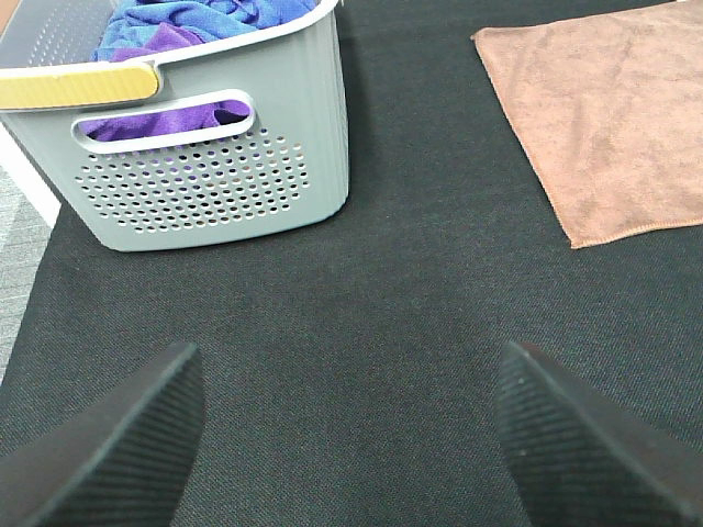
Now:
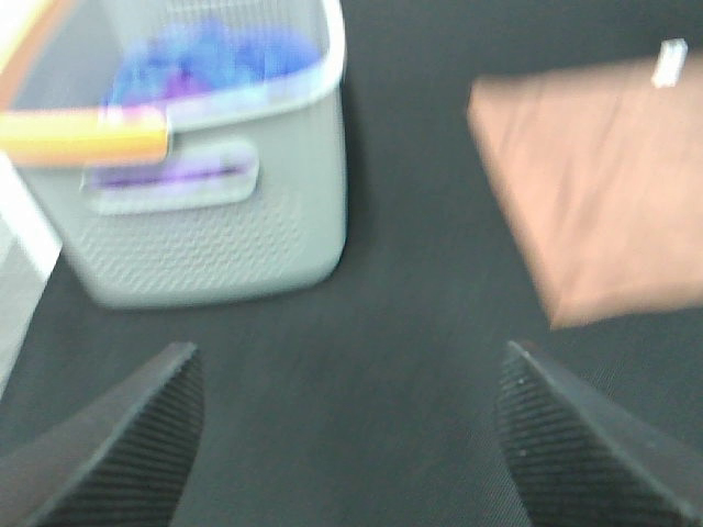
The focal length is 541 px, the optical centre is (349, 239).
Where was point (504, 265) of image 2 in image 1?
[513, 200]
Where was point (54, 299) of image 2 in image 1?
[61, 242]
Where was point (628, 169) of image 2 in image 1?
[648, 97]
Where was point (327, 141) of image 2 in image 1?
[324, 72]
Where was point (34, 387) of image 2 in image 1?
[46, 327]
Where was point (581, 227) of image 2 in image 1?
[595, 159]
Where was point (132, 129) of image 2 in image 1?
[117, 62]
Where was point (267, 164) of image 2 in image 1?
[261, 98]
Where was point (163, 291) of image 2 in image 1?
[166, 233]
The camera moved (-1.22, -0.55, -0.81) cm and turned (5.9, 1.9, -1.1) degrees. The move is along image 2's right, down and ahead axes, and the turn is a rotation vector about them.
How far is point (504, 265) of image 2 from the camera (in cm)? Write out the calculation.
Match in image 1: (513, 200)
Lens distortion: small
Corrected for the turn = (513, 200) rotated by (-5.9, -1.9, 1.1) degrees = (493, 259)
Shift in x = 493 − 504 = -11 px
Pixels from centre = 493 − 349 = 144 px
Depth = (focal length × move right − pixels from centre × move ahead) ÷ shift = (541 × (-1.22) − 144 × (-0.81)) ÷ (-11) = (-660.02 − (-116.64)) ÷ (-11) = -543.38 ÷ (-11) = 49.4 cm
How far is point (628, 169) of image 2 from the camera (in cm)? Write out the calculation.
Match in image 1: (648, 97)
Lens distortion: small
Corrected for the turn = (648, 97) rotated by (-5.9, -1.9, 1.1) degrees = (621, 162)
Shift in x = 621 − 628 = -7 px, too small to triangulate
Depth ≈ 56.7 cm
